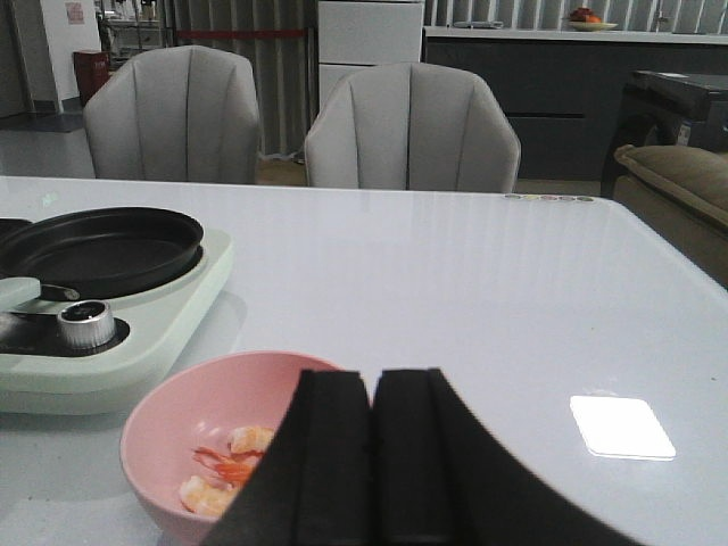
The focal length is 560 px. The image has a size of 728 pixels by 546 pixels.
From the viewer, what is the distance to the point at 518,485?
2.99 inches

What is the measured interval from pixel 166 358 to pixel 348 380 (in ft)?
1.013

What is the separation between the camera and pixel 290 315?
1.750ft

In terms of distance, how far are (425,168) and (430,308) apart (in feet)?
2.713

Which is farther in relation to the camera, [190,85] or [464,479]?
[190,85]

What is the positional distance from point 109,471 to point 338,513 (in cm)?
32.7

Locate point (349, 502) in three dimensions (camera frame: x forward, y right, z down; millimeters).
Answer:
(77, -1, 33)

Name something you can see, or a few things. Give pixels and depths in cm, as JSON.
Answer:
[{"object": "shrimp", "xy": [229, 465], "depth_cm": 32.8}]

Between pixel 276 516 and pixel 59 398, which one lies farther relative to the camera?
pixel 59 398

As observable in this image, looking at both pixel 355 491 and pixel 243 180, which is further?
pixel 243 180

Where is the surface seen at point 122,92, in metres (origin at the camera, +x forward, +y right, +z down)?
(1.529, -0.645, -0.452)

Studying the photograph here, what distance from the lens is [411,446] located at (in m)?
0.090

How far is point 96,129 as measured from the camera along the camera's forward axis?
1.506 m

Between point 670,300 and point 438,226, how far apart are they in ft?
0.987

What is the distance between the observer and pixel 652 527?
1.042 ft

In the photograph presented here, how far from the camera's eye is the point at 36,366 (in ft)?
1.138

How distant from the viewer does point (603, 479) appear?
35.1cm

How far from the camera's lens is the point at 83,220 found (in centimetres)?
53.7
